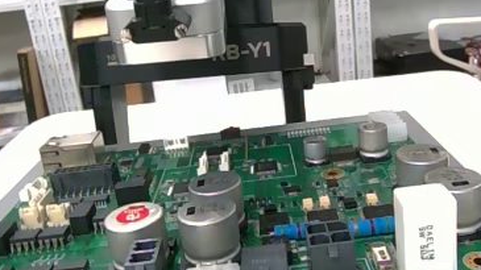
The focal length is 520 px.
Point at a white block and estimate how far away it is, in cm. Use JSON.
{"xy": [424, 224], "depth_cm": 14.2}
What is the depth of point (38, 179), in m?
0.24
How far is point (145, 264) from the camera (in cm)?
14.5
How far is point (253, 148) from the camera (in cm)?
26.3
